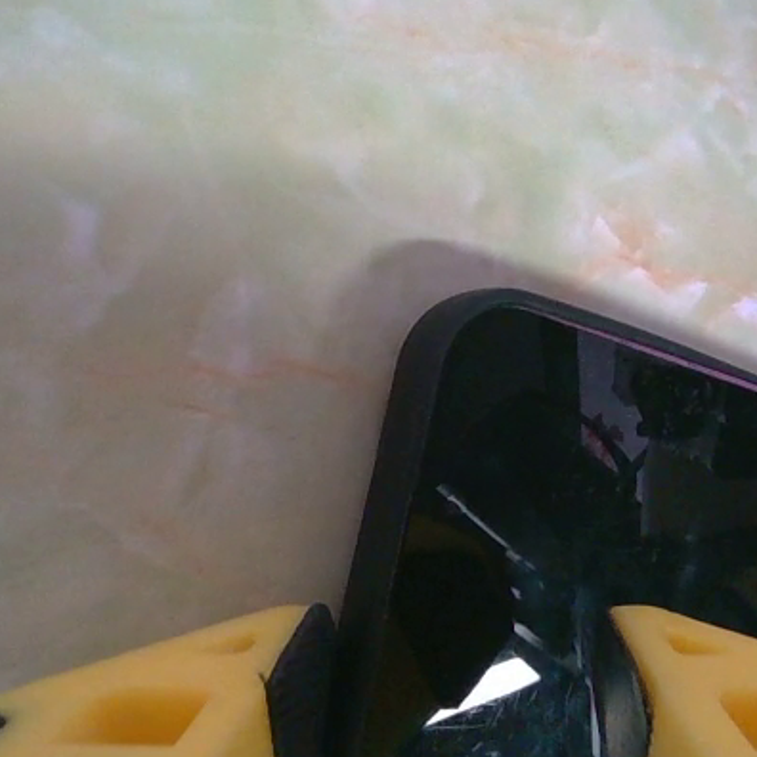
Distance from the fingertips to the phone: 27mm.
